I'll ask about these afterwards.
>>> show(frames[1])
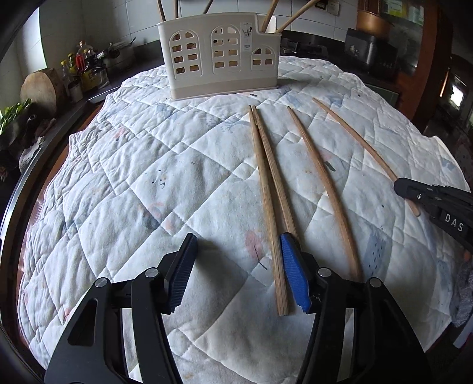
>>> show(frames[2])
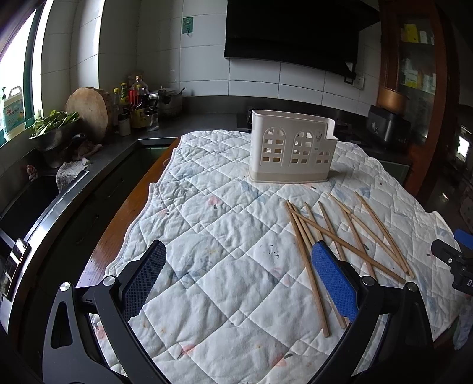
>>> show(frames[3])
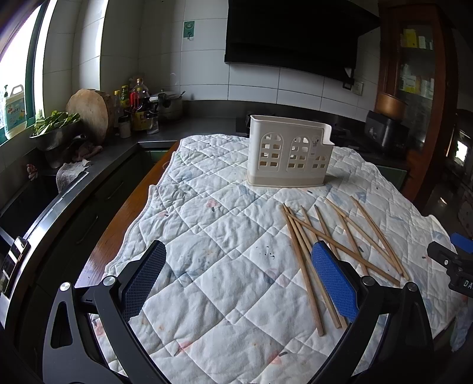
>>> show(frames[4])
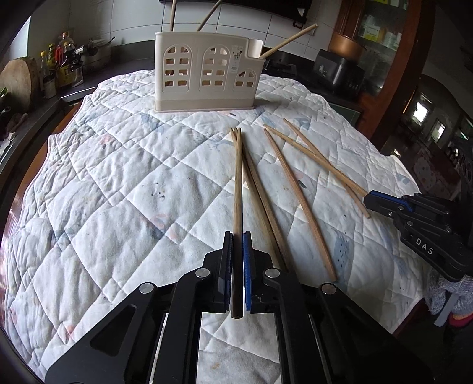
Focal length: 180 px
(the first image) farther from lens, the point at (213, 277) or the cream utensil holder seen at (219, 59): cream utensil holder seen at (219, 59)
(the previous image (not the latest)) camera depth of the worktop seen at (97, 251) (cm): 23
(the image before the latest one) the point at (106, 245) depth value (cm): 24
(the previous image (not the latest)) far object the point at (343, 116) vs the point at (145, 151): point at (343, 116)
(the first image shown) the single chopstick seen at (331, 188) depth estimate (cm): 14
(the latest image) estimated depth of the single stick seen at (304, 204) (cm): 19
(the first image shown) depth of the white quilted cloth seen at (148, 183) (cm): 16
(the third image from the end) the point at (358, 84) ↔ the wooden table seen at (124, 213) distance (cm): 157
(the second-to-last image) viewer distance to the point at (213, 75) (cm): 102
